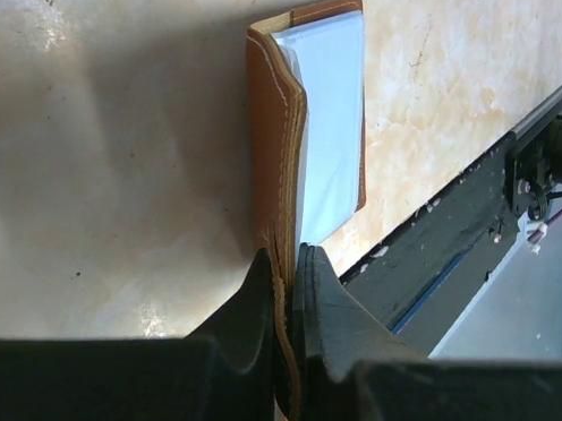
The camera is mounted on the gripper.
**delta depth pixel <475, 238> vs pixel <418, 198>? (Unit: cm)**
approximately 7.5 cm

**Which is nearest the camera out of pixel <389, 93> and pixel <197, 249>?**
pixel <197, 249>

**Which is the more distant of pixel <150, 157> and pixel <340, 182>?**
pixel <340, 182>

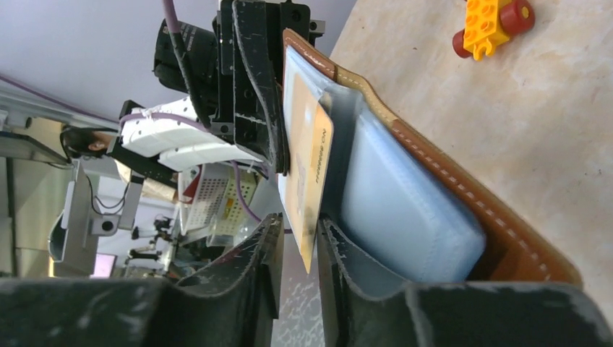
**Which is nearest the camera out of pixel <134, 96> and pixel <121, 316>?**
pixel <121, 316>

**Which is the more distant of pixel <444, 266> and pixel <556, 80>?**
pixel <556, 80>

